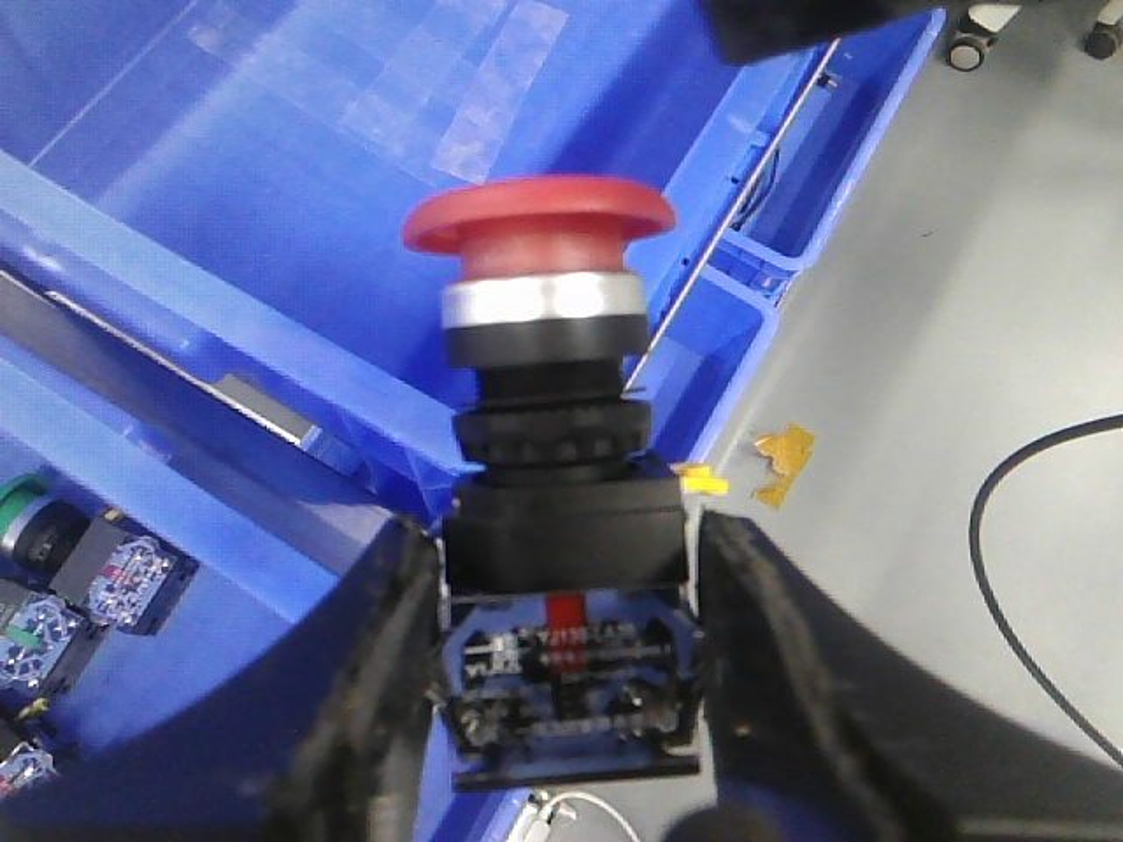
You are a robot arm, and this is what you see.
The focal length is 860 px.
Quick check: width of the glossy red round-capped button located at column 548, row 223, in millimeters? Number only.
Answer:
12
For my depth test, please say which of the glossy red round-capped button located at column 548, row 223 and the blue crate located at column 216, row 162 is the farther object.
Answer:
blue crate
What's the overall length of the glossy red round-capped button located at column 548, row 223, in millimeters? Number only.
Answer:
38
